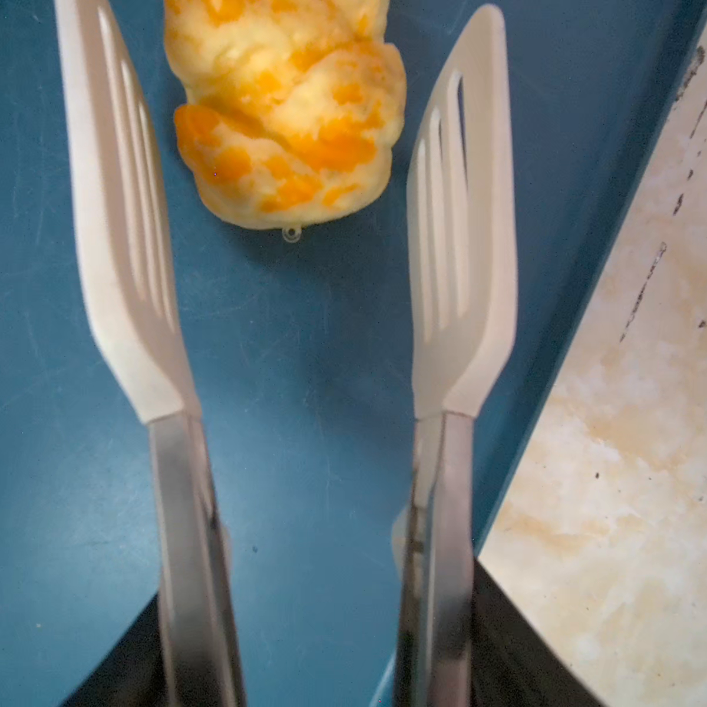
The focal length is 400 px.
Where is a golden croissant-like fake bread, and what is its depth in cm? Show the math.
Position in the image: (289, 72)
Edges: (175, 114), (402, 114)
Size in the image = 402 − 175 = 227 px
True size ≈ 5.7 cm
Depth = focal length × true size ÷ size in the image = 400 × 5.7 ÷ 227 = 10.0 cm
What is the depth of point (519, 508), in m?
0.174
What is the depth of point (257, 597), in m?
0.157
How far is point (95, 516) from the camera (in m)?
0.143
